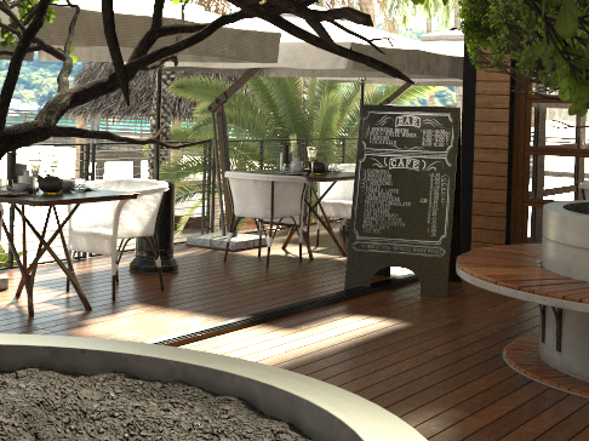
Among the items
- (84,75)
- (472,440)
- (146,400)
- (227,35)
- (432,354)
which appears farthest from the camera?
(84,75)

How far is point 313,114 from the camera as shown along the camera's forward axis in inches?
633

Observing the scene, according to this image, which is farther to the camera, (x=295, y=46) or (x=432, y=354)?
(x=295, y=46)

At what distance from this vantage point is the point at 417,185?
8.19 m

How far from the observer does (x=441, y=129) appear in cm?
821

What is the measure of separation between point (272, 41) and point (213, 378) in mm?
5265

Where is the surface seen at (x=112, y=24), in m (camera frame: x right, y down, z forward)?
(-0.13, -0.14, 0.75)

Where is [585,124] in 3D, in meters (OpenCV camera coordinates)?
(2.45, -0.82, 9.12)

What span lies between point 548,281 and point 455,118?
286 cm

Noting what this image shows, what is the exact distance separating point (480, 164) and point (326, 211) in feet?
5.49

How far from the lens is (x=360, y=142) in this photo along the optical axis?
27.4 ft

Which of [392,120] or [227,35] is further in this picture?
[392,120]

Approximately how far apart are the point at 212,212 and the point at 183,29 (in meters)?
8.55

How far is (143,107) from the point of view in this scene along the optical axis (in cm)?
2506

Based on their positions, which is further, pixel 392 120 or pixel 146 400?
pixel 392 120

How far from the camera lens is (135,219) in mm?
7492

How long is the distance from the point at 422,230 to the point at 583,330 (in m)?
2.57

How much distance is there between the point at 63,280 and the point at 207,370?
610cm

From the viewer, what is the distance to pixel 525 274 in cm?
576

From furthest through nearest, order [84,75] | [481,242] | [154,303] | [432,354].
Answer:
[84,75] > [481,242] > [154,303] > [432,354]

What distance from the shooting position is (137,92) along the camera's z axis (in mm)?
25481

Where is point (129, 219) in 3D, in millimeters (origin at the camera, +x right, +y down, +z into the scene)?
(-1148, -5, 7451)

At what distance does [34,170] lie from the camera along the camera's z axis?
6725 mm
